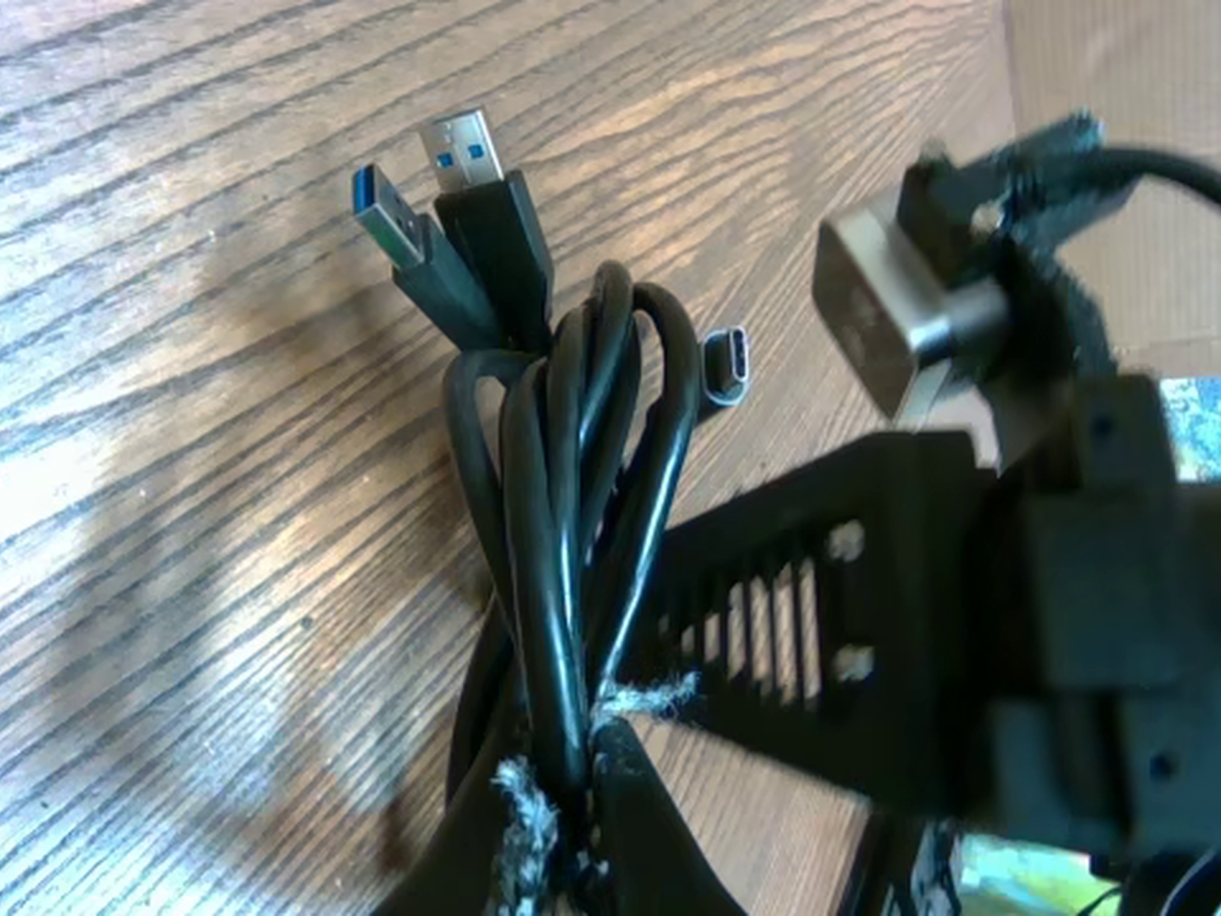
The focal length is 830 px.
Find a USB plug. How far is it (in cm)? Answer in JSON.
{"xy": [487, 207], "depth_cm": 13.6}
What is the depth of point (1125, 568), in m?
0.112
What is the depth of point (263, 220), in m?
0.158
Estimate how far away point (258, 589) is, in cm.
15.6
